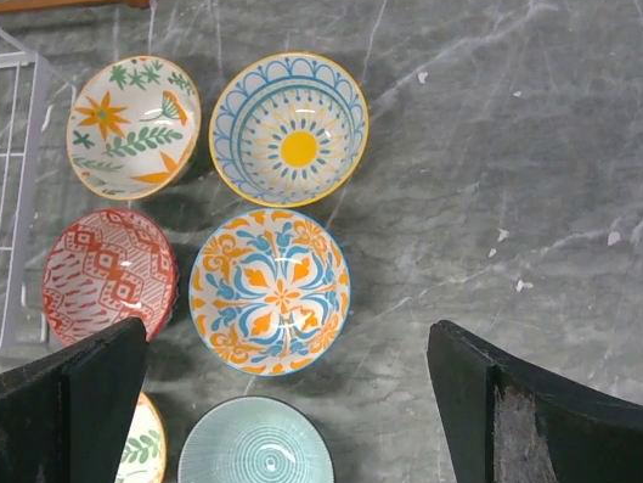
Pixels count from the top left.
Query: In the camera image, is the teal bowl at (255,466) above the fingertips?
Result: no
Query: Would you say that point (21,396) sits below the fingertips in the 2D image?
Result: yes
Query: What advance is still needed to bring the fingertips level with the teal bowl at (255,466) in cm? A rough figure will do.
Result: 4
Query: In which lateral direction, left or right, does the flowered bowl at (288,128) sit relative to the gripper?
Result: left
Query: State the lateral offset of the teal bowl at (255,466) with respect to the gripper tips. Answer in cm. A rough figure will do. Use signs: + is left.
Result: +3
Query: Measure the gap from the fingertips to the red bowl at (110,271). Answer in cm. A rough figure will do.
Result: 32
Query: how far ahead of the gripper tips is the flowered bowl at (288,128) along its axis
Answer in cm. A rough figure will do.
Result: 27
